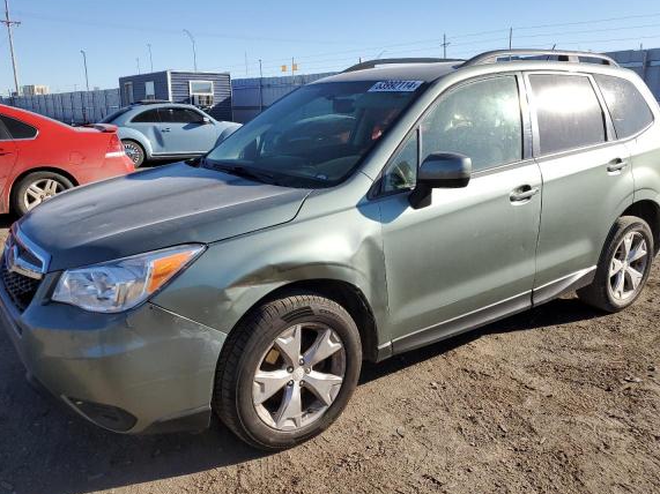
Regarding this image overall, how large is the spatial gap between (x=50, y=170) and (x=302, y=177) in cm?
537

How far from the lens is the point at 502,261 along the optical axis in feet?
11.8

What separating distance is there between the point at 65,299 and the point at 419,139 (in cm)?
193

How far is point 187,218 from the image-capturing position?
2.75m

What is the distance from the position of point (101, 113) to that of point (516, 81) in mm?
35190

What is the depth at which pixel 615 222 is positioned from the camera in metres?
4.35

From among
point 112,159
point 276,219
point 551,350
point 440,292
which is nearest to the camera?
point 276,219

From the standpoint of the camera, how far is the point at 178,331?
2.51 metres

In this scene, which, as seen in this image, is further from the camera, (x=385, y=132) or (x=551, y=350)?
(x=551, y=350)

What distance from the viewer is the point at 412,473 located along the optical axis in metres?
2.79

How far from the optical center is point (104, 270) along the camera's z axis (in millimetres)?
2501

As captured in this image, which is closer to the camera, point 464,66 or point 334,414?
point 334,414

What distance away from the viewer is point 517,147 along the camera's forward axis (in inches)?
147

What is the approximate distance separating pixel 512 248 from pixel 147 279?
7.10 ft

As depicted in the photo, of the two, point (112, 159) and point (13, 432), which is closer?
point (13, 432)

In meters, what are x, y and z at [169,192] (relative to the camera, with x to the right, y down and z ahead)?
(-0.86, -0.29, 3.26)

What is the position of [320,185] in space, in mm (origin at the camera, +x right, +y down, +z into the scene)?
(-47, -314, 3090)

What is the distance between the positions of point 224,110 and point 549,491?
2660cm

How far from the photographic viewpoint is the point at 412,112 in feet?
10.8

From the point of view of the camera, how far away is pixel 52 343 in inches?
98.7

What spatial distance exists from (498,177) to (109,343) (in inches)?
91.5

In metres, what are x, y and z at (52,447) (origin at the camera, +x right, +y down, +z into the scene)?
(-1.38, 1.00, 3.02)

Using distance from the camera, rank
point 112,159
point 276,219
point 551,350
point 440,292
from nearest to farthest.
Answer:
point 276,219 < point 440,292 < point 551,350 < point 112,159
